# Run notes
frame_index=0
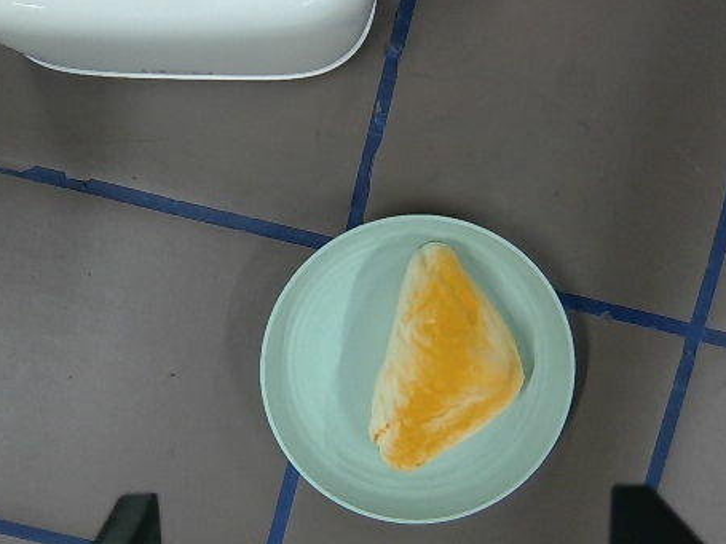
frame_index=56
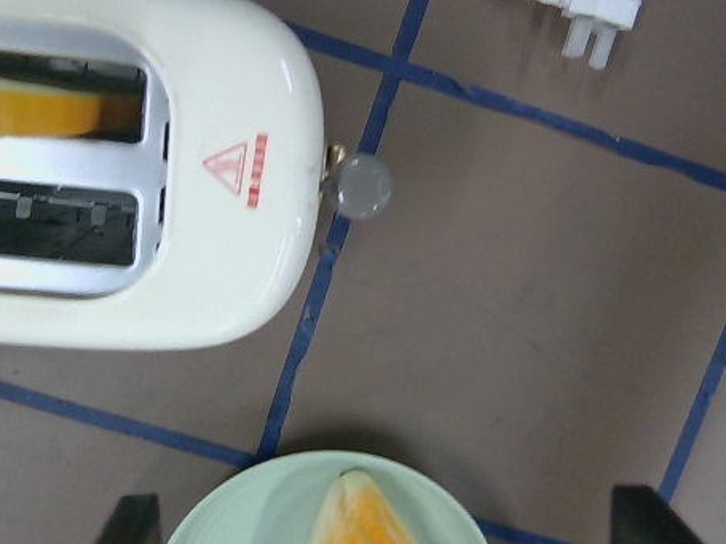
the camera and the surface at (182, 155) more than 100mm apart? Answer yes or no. yes
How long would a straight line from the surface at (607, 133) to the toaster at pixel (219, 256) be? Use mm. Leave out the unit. 260
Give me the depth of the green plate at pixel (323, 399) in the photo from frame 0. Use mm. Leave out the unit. 490
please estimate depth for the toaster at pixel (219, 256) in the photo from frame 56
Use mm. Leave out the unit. 244
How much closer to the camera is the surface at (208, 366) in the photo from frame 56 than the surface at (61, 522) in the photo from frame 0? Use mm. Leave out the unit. 82
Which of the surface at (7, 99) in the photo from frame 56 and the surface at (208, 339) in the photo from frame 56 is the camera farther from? surface at (208, 339) in the photo from frame 56
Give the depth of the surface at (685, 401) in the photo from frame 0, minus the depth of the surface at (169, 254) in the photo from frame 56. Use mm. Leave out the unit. 267
